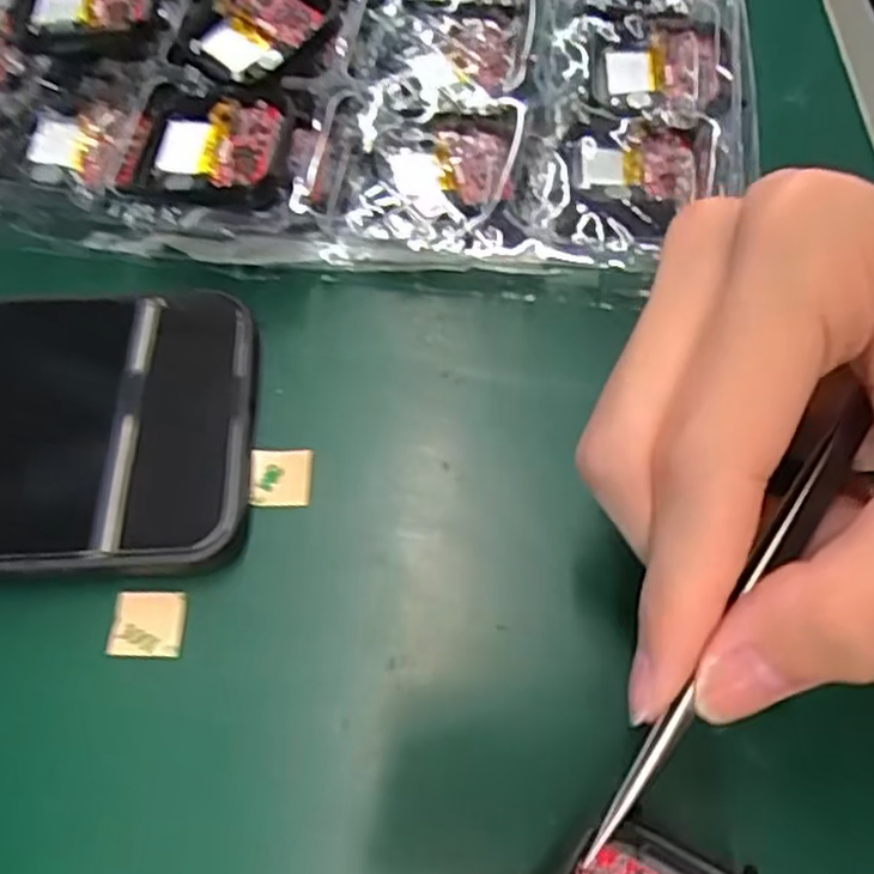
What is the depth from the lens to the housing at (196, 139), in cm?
23.5
